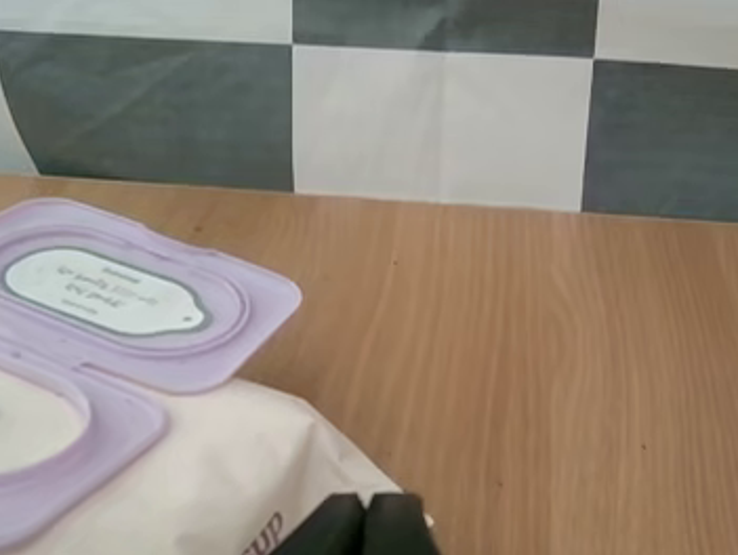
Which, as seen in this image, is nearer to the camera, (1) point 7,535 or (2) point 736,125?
(1) point 7,535

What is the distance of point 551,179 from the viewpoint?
43.3 centimetres

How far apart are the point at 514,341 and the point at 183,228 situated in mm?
185

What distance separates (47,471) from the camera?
0.199 m

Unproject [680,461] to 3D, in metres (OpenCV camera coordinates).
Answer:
(0.112, 0.067, 0.281)

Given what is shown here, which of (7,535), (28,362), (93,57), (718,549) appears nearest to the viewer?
(7,535)

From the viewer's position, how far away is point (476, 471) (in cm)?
28.2

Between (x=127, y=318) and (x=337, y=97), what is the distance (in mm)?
219

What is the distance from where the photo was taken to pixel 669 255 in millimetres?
397

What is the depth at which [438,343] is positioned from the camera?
34.3 centimetres

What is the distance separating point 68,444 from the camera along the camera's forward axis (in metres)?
0.209

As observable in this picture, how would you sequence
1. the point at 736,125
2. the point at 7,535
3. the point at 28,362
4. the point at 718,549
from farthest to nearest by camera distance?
the point at 736,125 > the point at 718,549 > the point at 28,362 > the point at 7,535

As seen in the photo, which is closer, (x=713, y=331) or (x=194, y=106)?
(x=713, y=331)

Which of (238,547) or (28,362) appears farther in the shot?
(28,362)

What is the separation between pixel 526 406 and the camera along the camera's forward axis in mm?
309

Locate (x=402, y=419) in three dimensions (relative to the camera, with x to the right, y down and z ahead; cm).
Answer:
(1.3, 5.3, 30.6)

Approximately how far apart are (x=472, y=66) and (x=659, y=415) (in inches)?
8.27

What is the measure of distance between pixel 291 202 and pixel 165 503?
27.4 centimetres

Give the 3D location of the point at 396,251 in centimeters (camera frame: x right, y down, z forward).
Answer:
(1.4, -1.3, 40.6)

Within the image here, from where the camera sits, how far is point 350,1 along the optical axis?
1.390ft

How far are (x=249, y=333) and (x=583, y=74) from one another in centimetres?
24.4

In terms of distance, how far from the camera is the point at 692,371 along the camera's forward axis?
322 mm

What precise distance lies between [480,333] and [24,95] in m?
0.288
